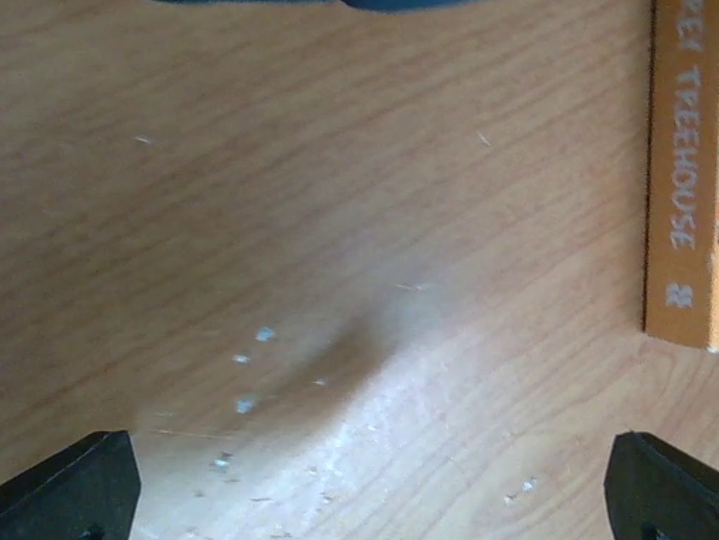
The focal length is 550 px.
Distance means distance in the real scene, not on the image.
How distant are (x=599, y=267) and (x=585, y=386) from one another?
0.109 ft

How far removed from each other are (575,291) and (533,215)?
0.084 ft

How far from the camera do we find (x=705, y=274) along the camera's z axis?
139 mm

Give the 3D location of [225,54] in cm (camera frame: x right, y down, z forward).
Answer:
(-2.6, -4.2, 10.7)

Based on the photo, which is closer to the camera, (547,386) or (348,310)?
(348,310)

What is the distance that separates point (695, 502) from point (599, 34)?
0.119 metres

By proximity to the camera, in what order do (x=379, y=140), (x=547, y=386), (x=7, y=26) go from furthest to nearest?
(x=547, y=386)
(x=379, y=140)
(x=7, y=26)

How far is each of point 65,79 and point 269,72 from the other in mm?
37

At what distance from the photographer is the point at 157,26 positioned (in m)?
0.102

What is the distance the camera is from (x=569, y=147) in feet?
0.468

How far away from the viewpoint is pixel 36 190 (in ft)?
0.319

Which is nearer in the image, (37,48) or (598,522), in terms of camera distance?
(37,48)

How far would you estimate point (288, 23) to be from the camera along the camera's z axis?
0.366ft

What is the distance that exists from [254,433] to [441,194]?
68 millimetres

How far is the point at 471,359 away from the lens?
137 mm

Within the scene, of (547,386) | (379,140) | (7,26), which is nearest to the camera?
(7,26)

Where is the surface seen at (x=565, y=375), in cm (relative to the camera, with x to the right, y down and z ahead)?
(5.6, 2.9, 15.0)

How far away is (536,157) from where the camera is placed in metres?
0.139

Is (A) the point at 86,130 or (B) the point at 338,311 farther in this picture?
(B) the point at 338,311

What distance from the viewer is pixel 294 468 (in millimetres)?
121

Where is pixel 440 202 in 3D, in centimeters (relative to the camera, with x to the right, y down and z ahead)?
(1.9, -1.6, 12.9)

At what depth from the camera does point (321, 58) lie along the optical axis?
115 millimetres
